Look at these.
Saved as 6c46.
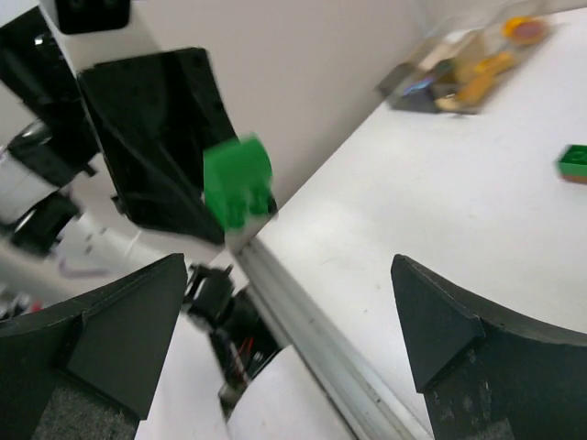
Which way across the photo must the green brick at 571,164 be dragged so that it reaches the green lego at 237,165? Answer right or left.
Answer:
Left.
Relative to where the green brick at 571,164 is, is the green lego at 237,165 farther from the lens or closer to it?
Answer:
Closer.
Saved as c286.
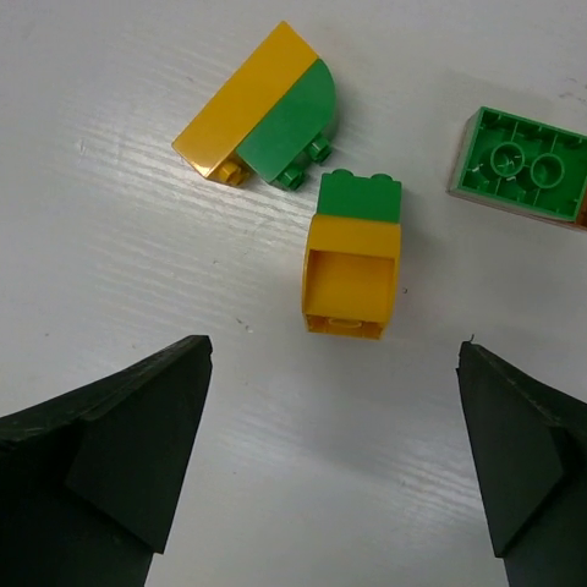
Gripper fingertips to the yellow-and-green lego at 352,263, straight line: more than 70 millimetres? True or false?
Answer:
False.
